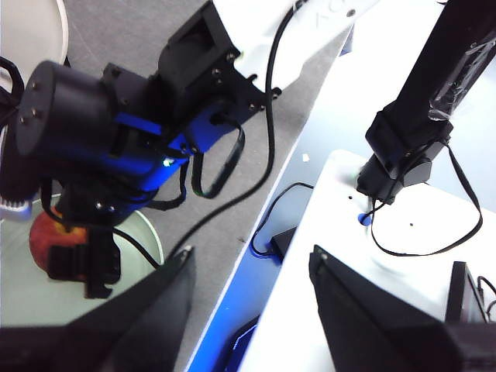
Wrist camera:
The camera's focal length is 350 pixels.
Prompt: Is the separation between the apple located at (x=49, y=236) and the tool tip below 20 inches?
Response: yep

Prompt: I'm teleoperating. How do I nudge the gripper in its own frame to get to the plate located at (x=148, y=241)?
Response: 5.1 inches left / 5.7 inches down / 10.9 inches forward

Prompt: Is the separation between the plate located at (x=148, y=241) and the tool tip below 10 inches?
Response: nope

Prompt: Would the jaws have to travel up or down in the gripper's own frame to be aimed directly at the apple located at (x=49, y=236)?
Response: down

